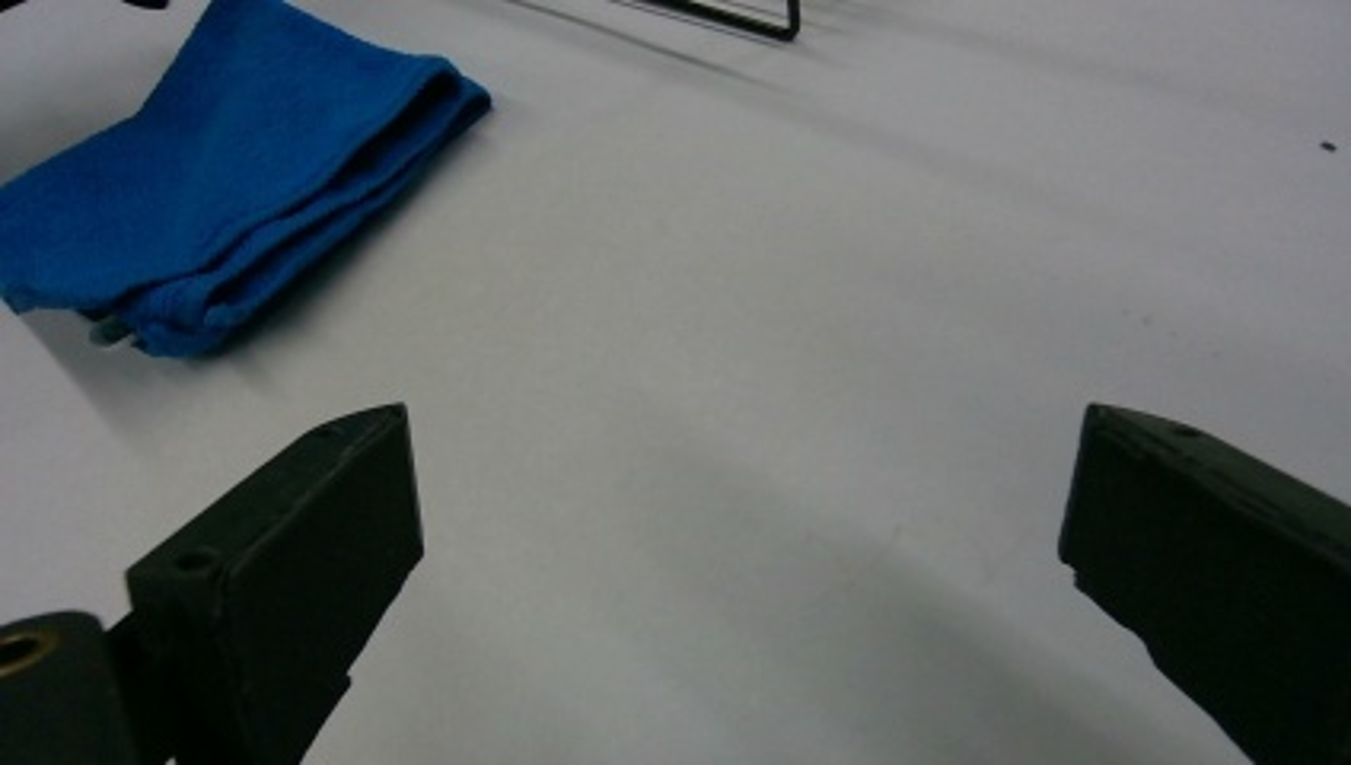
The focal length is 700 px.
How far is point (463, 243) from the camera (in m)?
0.221
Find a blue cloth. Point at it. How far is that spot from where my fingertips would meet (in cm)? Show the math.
Where the fingertips would meet: pixel (728, 422), depth ≈ 11.2 cm
Blue cloth: pixel (240, 157), depth ≈ 24.6 cm
Ahead = object depth - fingertip depth = 24.6 - 11.2 = 13.4 cm
Right of the fingertips ≈ -16.4 cm
Down from the fingertips ≈ -8.7 cm
Distance = √(ahead² + right² + down²) = √(13.4² + (-16.4)² + (-8.7)²) = 22.9 cm
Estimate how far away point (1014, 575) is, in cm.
13.2
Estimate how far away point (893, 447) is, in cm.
15.3
